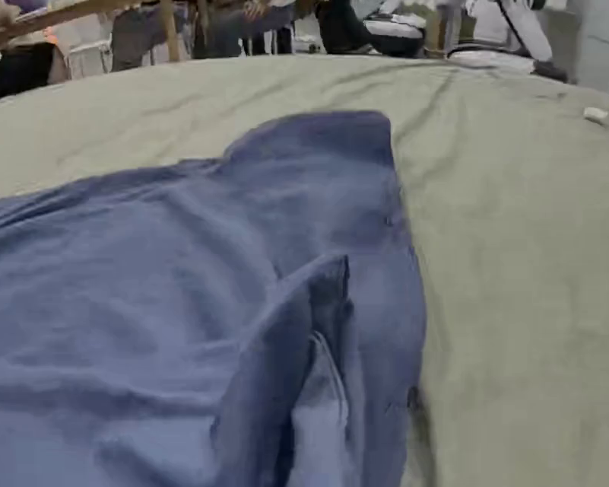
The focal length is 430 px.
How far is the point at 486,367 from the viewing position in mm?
206

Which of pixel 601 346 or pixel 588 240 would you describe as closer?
pixel 601 346

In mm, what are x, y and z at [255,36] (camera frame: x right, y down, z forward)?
(-261, -1107, 2165)

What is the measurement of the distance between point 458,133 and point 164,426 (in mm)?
478

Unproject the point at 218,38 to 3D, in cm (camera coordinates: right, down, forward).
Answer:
(-43.3, -105.5, 206.4)

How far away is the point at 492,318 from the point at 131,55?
259.8 centimetres

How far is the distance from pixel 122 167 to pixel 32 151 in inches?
9.59

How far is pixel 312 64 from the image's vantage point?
2.925 ft

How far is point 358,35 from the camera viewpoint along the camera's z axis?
3.365 meters

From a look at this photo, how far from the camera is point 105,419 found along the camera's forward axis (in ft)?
0.510

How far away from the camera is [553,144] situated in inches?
20.03

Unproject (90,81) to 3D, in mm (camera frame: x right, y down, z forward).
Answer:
(-561, -458, 1040)

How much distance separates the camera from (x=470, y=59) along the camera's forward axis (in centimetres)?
225.0

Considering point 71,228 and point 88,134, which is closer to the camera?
point 71,228

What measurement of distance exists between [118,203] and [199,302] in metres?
0.156

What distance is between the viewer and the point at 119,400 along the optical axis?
0.526ft

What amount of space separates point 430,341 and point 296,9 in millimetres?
2466

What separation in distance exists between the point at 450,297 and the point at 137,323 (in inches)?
7.06

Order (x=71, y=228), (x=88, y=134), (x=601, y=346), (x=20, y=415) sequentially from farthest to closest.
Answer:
1. (x=88, y=134)
2. (x=71, y=228)
3. (x=601, y=346)
4. (x=20, y=415)

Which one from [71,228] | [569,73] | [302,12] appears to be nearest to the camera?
[71,228]

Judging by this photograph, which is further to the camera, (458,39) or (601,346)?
(458,39)

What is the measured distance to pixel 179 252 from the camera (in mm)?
255

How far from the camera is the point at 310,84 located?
0.720m
